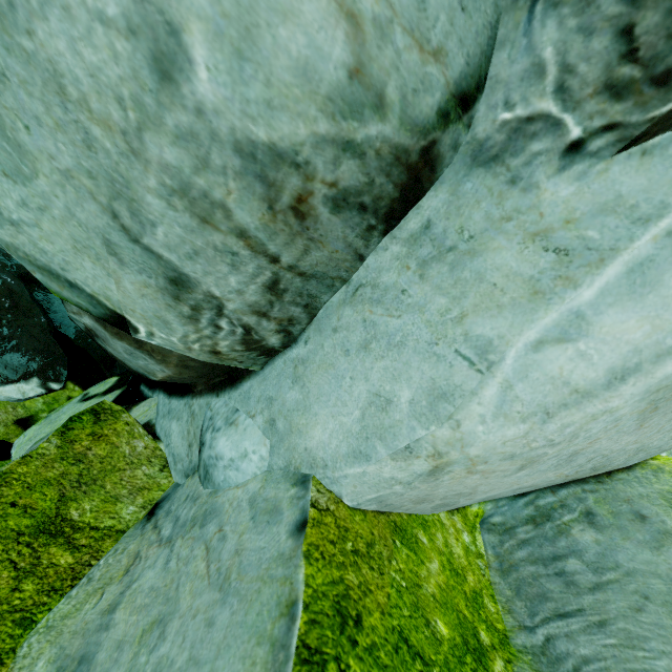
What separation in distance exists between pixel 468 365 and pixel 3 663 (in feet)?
5.31

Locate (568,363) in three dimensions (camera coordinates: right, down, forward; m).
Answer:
(0.52, 0.06, 0.75)

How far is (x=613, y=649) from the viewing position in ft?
3.31

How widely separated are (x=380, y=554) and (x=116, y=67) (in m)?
1.30

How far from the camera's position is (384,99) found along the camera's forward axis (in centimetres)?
63

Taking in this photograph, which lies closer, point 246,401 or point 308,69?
point 308,69

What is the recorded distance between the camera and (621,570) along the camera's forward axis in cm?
115

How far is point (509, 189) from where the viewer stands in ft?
2.60

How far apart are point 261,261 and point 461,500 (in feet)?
3.49

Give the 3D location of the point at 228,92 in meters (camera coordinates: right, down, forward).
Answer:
(-0.18, -0.40, 0.55)

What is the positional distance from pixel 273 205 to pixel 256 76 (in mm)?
223

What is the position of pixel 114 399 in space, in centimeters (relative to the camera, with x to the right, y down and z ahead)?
(-213, 61, 324)

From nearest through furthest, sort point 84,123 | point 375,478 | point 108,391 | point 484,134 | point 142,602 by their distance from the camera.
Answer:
point 84,123 → point 484,134 → point 375,478 → point 142,602 → point 108,391

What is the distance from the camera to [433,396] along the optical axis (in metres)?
0.86

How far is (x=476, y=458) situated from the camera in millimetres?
872

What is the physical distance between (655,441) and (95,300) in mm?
1804

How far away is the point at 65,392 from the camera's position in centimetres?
739

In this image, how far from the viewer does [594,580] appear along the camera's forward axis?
3.81ft

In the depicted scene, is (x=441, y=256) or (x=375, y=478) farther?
(x=375, y=478)

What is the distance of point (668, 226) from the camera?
659 mm

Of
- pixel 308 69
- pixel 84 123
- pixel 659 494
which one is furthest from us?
pixel 659 494

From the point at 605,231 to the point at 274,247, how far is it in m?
0.72

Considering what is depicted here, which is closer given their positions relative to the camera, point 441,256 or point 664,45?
point 664,45
